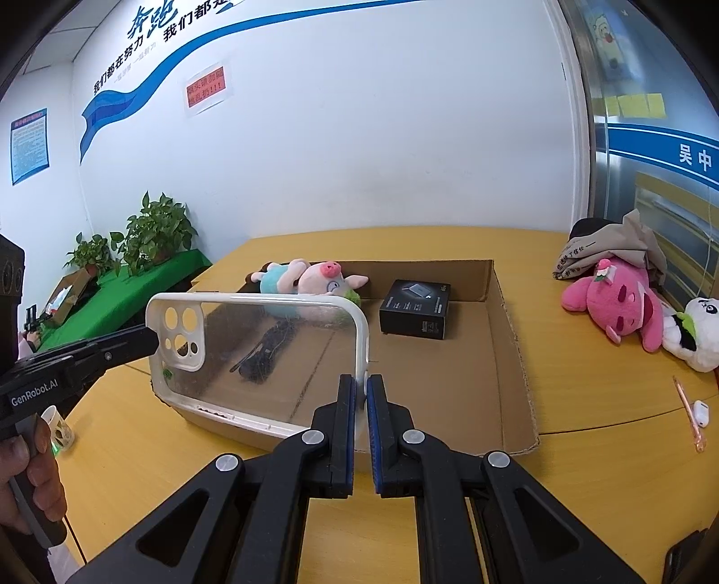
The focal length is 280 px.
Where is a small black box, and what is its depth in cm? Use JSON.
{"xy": [413, 309], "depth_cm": 40.4}
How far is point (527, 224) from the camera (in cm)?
81.4
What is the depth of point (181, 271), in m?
1.13
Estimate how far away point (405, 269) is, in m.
0.48
